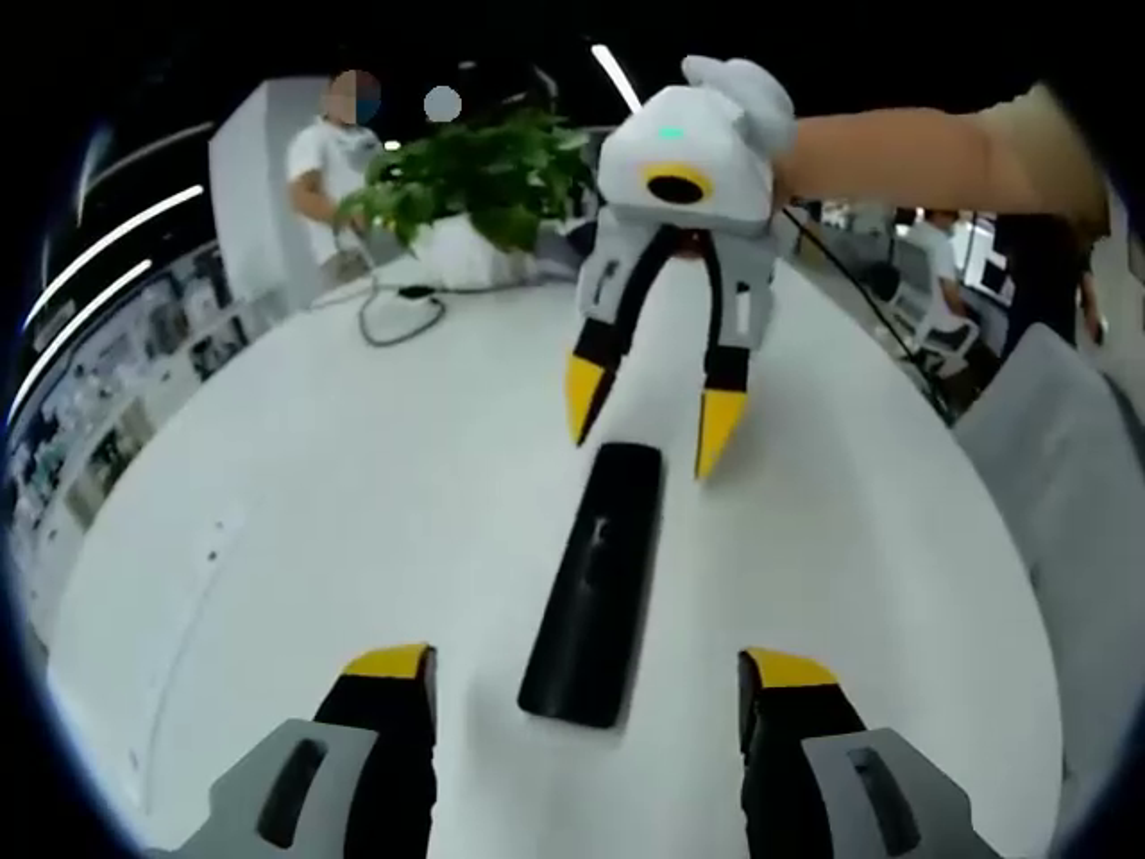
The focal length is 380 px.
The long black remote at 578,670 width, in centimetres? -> 3.9 centimetres.
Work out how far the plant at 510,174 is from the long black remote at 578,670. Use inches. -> 20.3 inches.
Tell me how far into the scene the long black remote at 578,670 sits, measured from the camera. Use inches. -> 5.1 inches.
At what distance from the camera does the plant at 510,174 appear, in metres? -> 0.371 metres.
